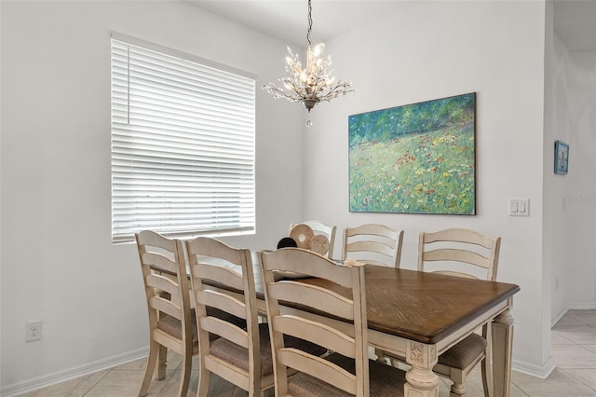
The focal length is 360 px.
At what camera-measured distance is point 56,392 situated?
7.30 ft

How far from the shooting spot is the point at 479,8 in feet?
8.86

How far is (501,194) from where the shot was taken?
8.55ft

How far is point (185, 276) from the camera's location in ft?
6.12

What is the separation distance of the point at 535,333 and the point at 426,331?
6.00ft

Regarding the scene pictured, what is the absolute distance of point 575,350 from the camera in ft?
9.25

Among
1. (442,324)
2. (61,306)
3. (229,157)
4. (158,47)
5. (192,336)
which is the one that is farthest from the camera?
(229,157)

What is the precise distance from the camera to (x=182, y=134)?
301cm

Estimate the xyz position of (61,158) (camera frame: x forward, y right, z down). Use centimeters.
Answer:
(238, -155, -26)

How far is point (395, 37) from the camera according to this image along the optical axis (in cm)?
321

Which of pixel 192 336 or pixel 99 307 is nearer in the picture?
pixel 192 336

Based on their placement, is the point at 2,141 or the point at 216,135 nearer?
the point at 2,141

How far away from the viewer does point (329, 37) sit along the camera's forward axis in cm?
375

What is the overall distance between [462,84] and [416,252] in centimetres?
139

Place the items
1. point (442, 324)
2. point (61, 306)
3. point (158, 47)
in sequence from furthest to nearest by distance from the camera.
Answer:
point (158, 47)
point (61, 306)
point (442, 324)

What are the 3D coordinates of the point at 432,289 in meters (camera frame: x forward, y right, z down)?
(1.70, 0.63, 0.43)

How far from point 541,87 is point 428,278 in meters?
1.56

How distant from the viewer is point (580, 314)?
3746 mm

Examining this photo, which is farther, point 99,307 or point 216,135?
point 216,135

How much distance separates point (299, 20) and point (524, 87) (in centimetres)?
198

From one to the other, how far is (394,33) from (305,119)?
4.14 ft

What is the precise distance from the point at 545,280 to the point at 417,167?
1.21 metres

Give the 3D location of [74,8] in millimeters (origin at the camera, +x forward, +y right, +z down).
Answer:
(2438, -1505, -1279)
